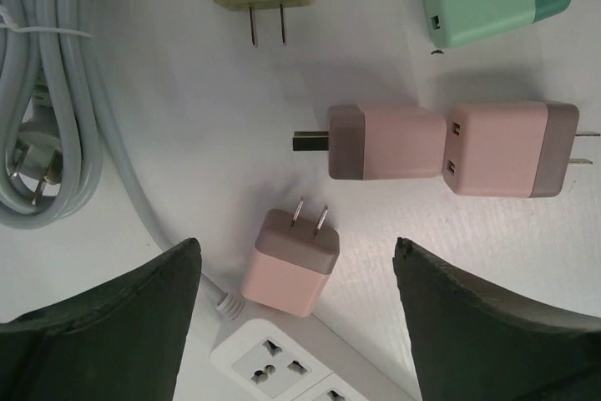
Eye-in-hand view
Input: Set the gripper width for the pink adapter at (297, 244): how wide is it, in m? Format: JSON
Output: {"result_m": 0.040}
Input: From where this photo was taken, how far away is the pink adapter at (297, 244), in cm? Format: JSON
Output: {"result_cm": 17.6}
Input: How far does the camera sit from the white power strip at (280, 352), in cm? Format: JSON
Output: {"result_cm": 19.7}
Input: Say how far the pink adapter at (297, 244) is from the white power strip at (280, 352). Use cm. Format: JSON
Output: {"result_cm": 6.7}
